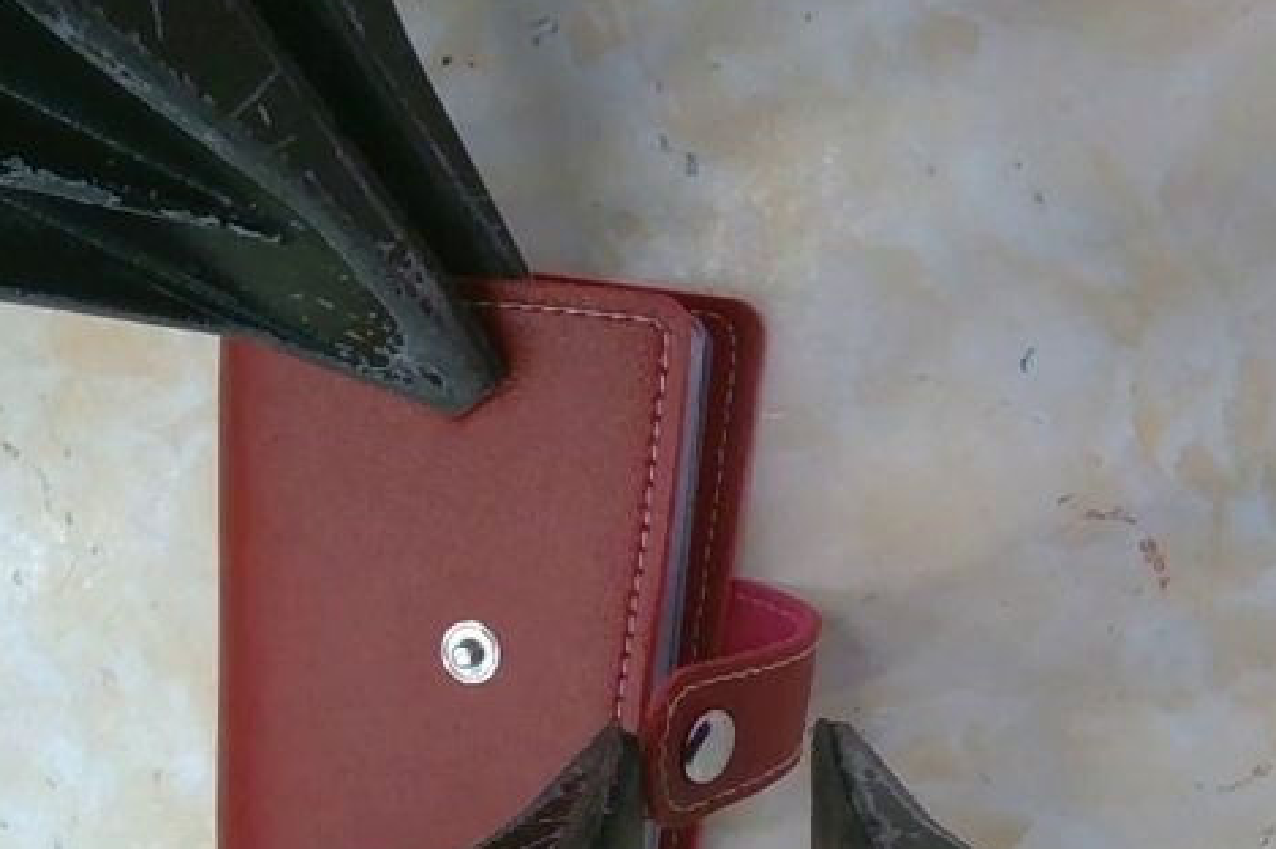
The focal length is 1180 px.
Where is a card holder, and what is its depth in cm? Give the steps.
Pixel: (488, 602)
Edges: (221, 610), (812, 610)
Size in the image = 812 - 221 = 591 px
Actual size ~ 8.9 cm
Distance from the camera = focal length * actual size / size in the image = 1180 * 8.9 / 591 = 17.8 cm
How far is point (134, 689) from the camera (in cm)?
20.5
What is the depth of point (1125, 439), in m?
0.17
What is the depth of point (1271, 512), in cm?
16.8
